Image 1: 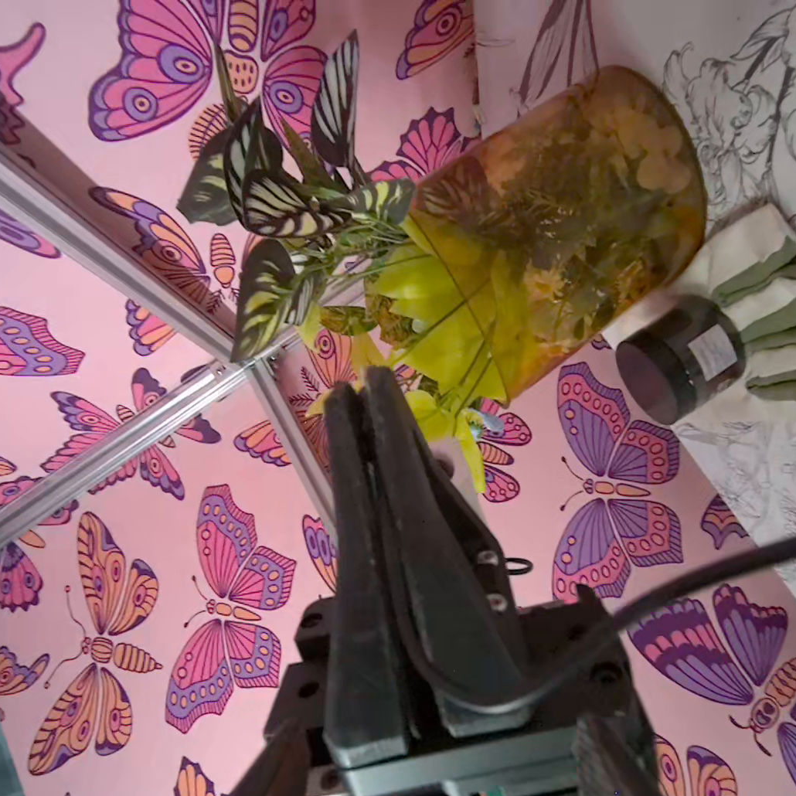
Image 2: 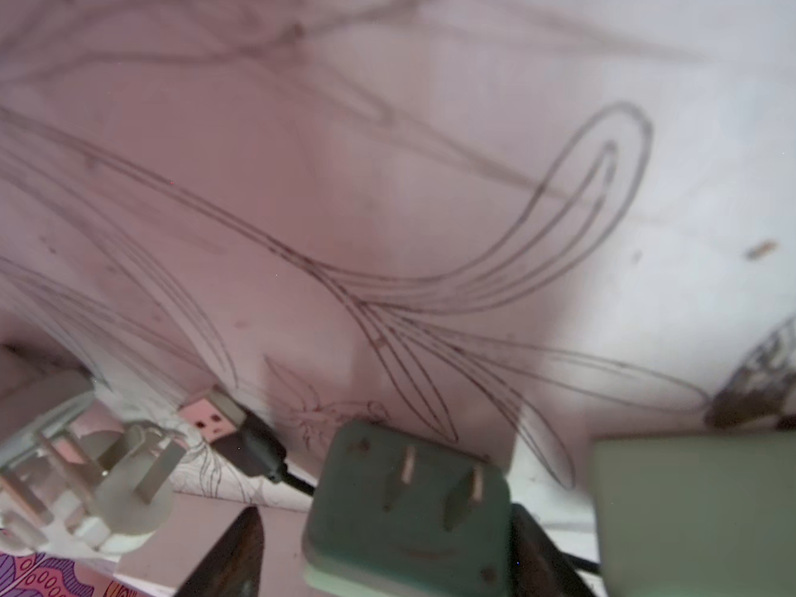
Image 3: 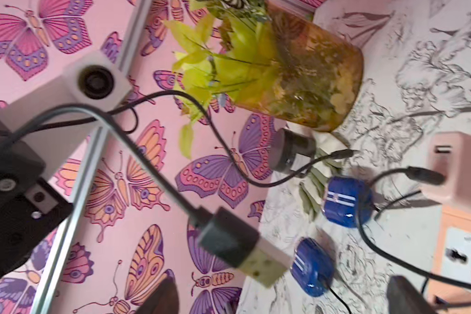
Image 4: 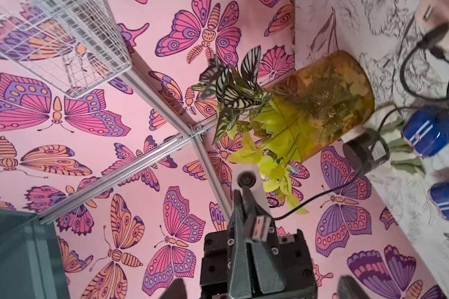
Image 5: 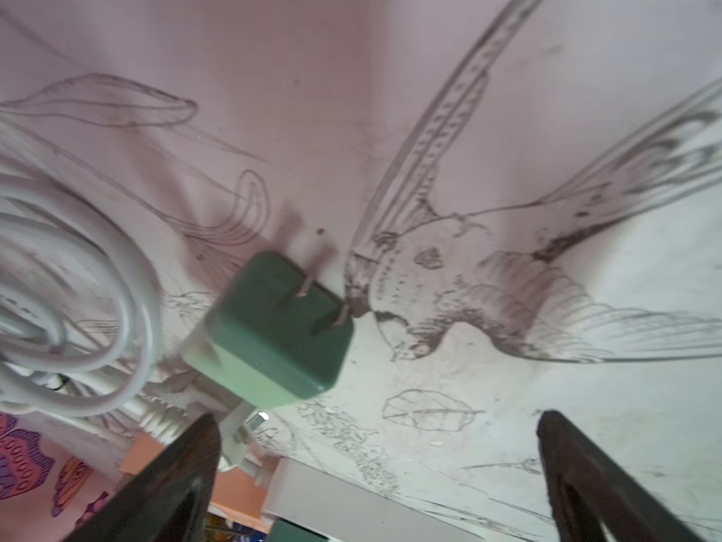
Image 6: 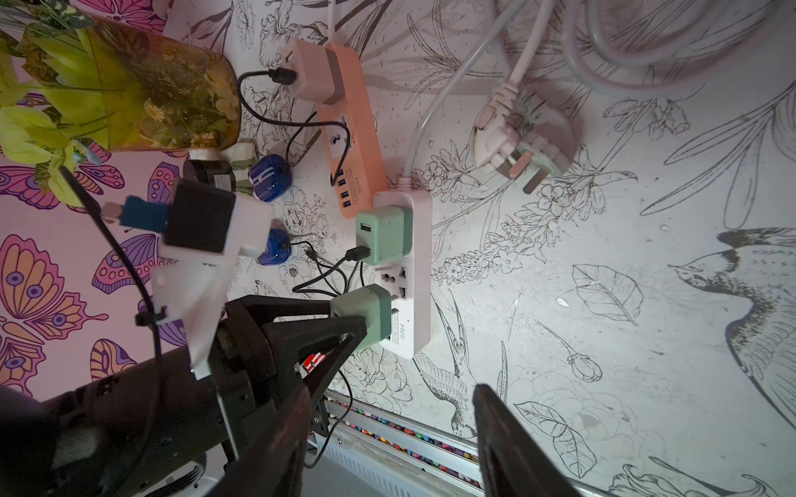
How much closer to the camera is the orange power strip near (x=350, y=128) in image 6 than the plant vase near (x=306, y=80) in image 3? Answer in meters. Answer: 0.163 meters
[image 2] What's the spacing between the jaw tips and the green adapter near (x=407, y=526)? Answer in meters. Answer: 0.013 meters
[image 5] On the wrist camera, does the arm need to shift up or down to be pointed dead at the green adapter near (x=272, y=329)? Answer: up
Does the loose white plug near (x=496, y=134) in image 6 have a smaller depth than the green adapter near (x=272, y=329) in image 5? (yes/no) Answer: no
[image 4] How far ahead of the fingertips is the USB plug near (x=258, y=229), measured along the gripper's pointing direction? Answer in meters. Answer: 0.079 meters
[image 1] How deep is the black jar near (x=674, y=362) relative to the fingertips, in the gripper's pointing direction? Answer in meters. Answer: 0.287 meters
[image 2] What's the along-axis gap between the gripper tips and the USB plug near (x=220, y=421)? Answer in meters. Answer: 0.017 meters
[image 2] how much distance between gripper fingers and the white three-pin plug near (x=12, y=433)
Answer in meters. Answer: 0.085 meters
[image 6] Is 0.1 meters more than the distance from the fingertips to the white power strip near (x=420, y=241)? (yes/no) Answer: no
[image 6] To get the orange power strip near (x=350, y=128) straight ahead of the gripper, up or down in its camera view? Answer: up
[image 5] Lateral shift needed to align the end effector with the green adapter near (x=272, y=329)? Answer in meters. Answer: 0.031 meters left
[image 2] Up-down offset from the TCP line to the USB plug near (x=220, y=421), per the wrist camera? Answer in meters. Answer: 0.016 meters up
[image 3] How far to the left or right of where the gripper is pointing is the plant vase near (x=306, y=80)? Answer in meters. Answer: 0.032 meters right
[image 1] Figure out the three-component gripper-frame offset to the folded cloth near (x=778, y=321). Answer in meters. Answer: 0.204 meters right, then 0.013 meters up, then 0.258 meters forward
